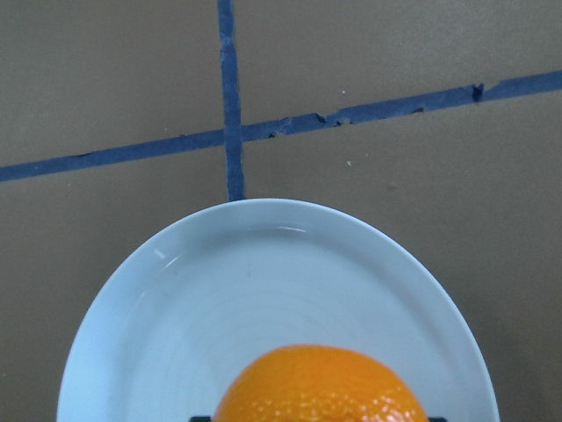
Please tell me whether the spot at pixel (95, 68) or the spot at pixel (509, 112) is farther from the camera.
spot at pixel (95, 68)
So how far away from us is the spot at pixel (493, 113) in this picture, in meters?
0.198
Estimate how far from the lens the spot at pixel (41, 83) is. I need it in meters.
0.269
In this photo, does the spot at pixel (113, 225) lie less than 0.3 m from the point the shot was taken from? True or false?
True.
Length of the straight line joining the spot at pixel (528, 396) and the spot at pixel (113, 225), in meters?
0.217
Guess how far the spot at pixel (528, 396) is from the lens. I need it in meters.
0.165
